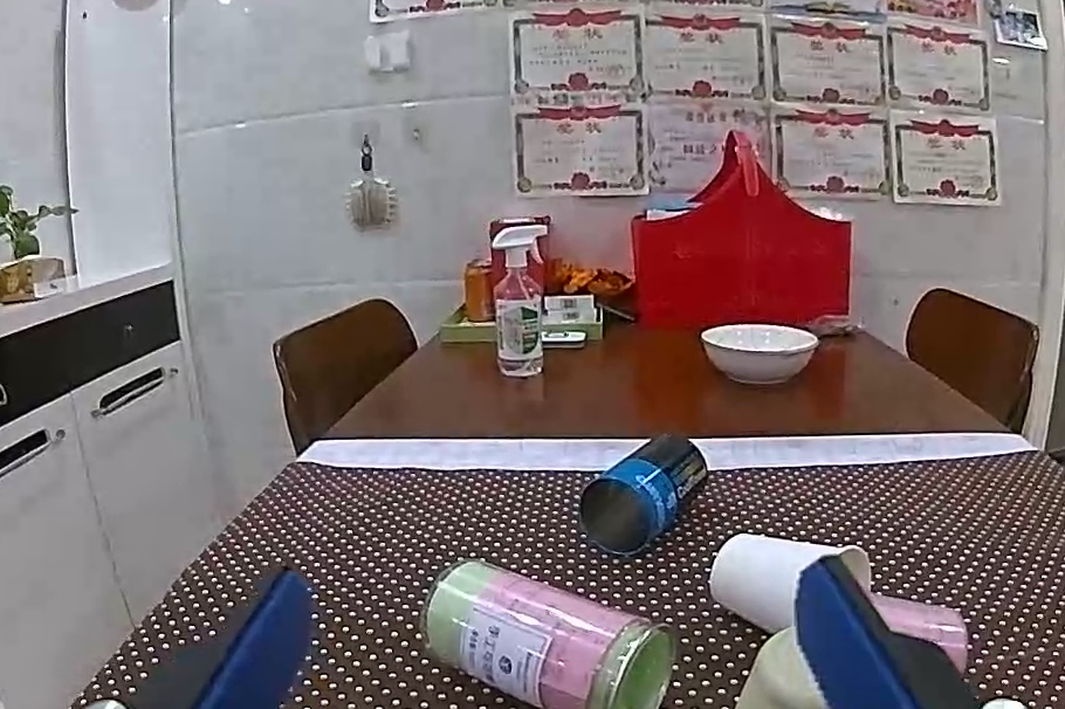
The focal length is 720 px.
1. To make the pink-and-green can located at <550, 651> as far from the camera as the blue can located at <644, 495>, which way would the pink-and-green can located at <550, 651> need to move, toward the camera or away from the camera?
away from the camera
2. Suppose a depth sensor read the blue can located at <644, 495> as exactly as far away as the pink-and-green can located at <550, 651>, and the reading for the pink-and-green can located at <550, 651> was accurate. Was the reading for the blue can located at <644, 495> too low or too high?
too low
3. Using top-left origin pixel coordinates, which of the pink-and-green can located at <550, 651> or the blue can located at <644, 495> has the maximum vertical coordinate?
the pink-and-green can
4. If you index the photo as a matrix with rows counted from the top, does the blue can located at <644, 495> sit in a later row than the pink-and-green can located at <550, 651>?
no
